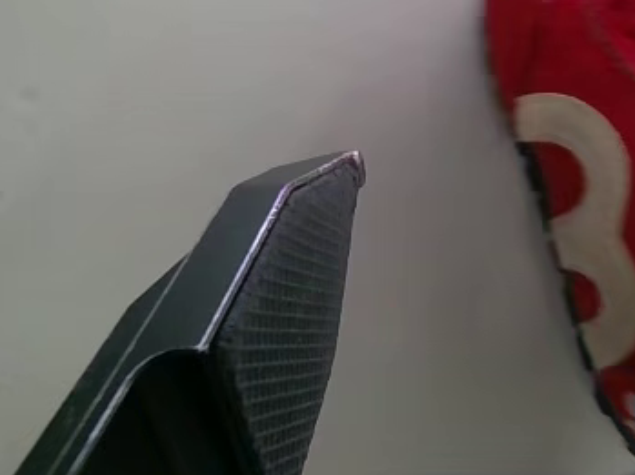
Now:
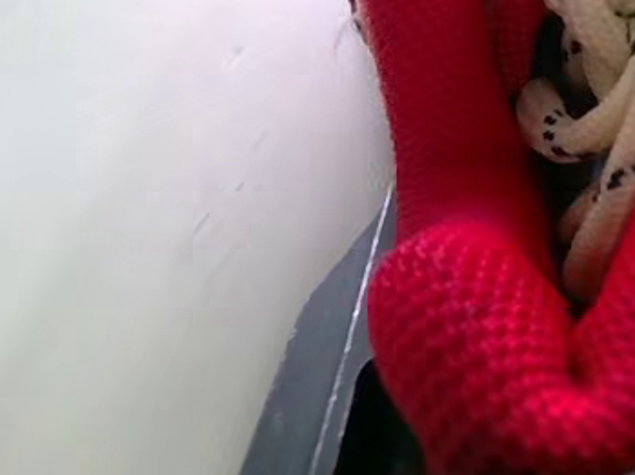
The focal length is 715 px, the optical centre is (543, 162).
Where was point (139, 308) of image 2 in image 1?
out of view
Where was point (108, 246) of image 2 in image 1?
out of view
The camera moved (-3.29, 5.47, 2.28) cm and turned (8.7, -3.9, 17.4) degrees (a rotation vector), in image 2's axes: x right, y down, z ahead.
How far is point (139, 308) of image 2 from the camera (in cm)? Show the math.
Match in image 1: out of view, so can't triangulate
Estimated depth ≈ 11.6 cm
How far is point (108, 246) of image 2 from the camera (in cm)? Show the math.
Match in image 1: out of view, so can't triangulate
Estimated depth ≈ 12.3 cm
